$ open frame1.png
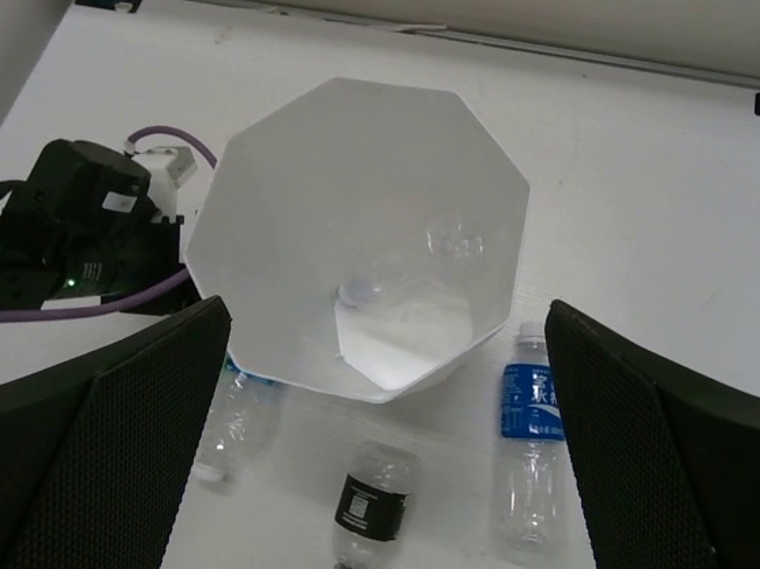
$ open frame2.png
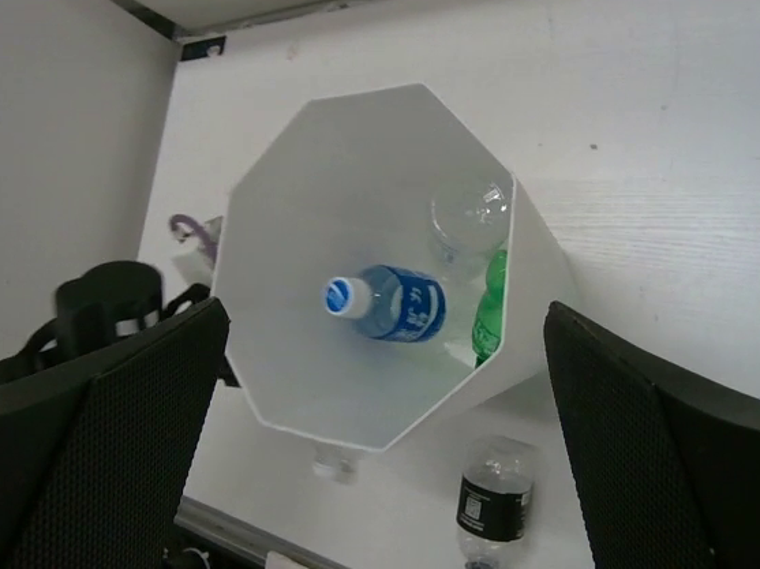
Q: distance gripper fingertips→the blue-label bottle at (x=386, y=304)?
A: Around 280 millimeters to the blue-label bottle at (x=386, y=304).
